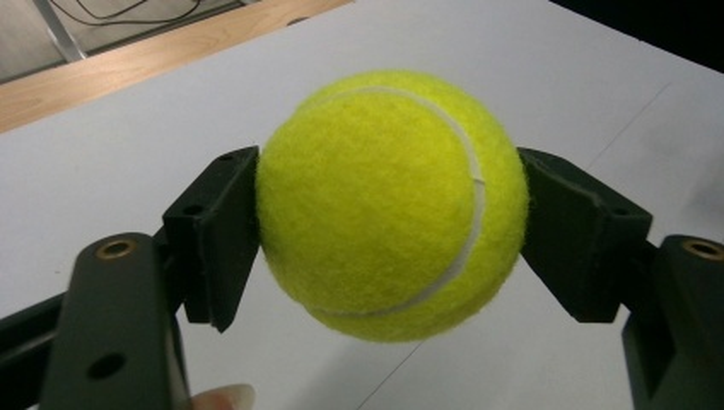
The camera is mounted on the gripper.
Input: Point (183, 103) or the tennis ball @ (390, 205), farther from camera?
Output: Point (183, 103)
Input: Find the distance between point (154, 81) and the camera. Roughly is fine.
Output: 31cm
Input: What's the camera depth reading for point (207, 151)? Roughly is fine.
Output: 27cm
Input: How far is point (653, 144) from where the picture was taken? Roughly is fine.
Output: 30cm
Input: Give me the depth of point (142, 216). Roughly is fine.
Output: 23cm
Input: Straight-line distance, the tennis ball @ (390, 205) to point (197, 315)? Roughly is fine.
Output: 5cm
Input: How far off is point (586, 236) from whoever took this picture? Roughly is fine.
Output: 8cm
